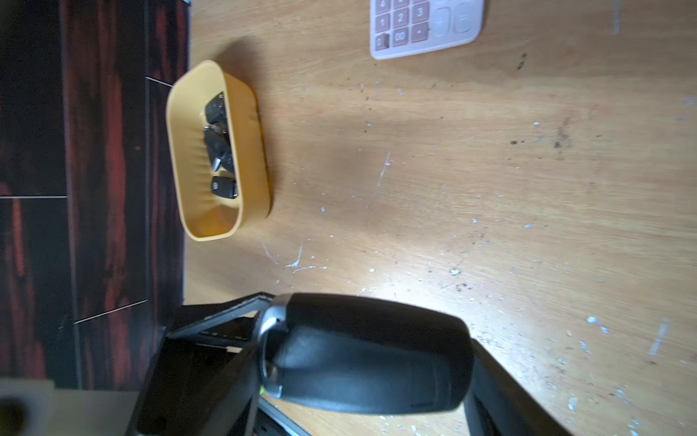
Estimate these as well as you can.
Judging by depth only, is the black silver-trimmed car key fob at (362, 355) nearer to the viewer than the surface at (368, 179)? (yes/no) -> yes
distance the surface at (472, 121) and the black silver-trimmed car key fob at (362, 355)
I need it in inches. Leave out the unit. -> 9.9
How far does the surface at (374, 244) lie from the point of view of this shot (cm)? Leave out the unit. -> 31.8
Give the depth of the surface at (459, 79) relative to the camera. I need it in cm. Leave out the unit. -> 25.7
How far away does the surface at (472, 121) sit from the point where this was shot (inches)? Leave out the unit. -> 10.0
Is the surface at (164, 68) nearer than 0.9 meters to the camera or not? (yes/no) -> yes
